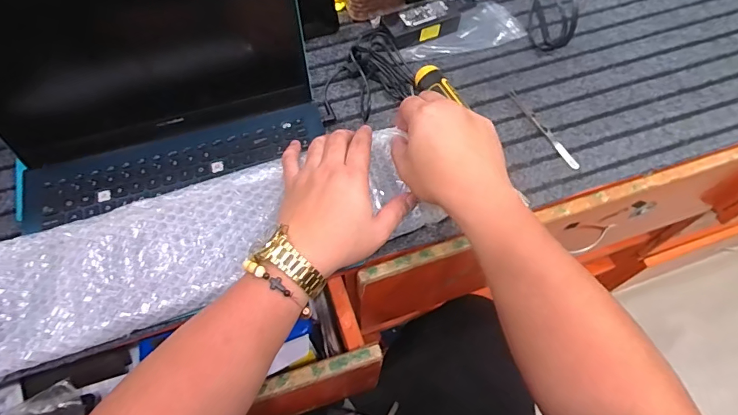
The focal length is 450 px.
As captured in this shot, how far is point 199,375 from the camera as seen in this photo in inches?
14.15

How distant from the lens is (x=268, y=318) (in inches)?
14.98

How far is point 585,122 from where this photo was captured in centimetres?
58.9

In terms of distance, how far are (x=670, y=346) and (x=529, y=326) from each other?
104.1 cm

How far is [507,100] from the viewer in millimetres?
608

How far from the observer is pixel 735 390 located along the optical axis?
3.739ft

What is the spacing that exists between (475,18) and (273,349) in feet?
1.783

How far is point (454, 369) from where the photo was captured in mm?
638

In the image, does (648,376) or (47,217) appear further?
(47,217)

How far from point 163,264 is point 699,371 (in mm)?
1289

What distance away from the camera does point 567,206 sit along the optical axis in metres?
0.535

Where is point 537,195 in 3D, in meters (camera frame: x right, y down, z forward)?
(0.198, -0.015, 0.542)

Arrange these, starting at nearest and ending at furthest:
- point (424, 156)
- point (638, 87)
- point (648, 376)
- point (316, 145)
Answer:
1. point (648, 376)
2. point (424, 156)
3. point (316, 145)
4. point (638, 87)

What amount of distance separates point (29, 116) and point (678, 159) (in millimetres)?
838

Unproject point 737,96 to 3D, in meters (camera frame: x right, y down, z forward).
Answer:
(0.484, -0.147, 0.617)

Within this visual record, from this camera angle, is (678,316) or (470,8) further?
(678,316)

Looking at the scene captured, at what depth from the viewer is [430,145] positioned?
41.0 cm

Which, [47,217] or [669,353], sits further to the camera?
[669,353]

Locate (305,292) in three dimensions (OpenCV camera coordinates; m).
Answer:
(-0.057, 0.075, 0.395)

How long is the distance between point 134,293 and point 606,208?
0.537m

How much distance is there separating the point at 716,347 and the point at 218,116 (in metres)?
1.320

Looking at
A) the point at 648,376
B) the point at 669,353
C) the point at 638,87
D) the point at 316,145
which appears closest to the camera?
the point at 648,376

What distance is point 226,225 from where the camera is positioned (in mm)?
463
